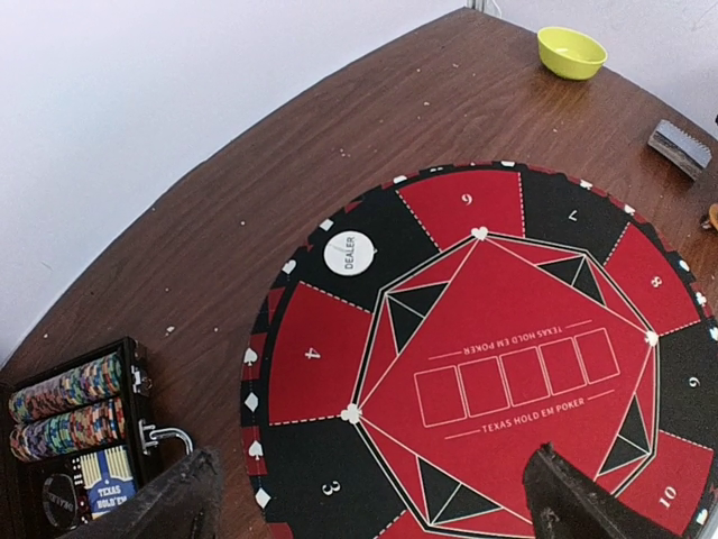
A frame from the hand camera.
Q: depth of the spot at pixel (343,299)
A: 34.0 cm.
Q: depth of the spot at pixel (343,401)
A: 29.9 cm.
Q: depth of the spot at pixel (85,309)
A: 36.8 cm.
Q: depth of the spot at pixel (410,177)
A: 39.7 cm.
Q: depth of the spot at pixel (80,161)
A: 33.1 cm.
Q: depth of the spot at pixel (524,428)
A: 27.3 cm.
